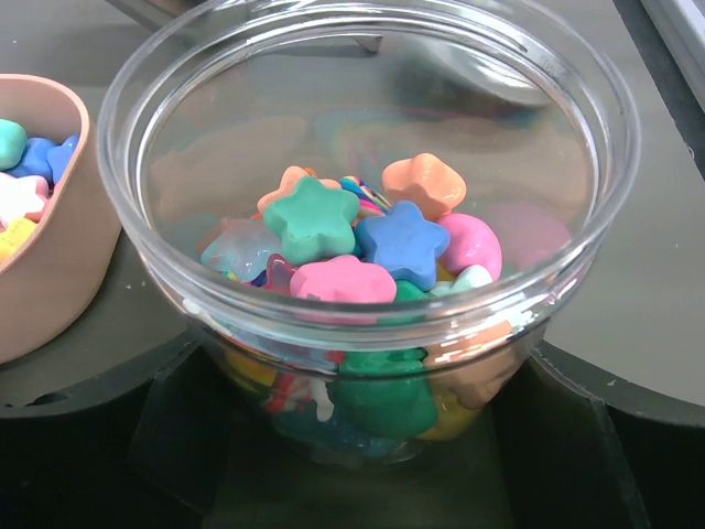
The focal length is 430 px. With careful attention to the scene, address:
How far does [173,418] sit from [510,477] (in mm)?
87

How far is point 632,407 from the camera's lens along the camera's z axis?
6.8cm

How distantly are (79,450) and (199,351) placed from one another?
1.78 inches

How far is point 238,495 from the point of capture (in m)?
0.116

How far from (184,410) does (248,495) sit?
3.7 centimetres

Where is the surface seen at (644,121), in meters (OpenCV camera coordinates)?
(0.125, -0.062, 0.185)

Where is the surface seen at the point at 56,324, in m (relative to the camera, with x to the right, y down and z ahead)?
(-0.093, 0.018, 0.132)

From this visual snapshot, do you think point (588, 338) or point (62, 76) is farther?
point (62, 76)

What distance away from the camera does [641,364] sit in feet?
0.434

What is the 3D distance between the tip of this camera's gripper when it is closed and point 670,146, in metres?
0.150

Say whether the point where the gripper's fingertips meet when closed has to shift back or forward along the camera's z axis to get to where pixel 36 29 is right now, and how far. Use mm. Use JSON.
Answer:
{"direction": "forward", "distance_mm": 53}

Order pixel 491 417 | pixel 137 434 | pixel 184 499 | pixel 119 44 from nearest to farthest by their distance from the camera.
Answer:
pixel 137 434, pixel 184 499, pixel 491 417, pixel 119 44

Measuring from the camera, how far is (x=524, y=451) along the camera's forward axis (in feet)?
0.340

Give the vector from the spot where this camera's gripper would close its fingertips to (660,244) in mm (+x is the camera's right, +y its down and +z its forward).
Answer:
(108, -27, 5)

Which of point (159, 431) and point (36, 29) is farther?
point (36, 29)

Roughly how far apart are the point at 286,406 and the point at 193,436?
1.20 inches

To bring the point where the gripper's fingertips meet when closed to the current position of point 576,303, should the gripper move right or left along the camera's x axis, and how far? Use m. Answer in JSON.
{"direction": "right", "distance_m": 0.071}

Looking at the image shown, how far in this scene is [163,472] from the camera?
0.087m

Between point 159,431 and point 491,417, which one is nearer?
point 159,431

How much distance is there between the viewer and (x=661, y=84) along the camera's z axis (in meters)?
0.198

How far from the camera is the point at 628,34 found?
0.714 ft

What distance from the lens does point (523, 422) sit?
10.4 centimetres

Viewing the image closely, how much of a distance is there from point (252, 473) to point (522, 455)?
0.072m

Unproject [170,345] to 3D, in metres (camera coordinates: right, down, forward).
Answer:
(-0.047, 0.020, 0.108)

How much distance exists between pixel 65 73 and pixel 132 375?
170mm

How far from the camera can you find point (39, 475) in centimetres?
5.7

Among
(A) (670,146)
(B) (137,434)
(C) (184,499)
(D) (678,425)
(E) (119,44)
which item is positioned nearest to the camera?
(D) (678,425)
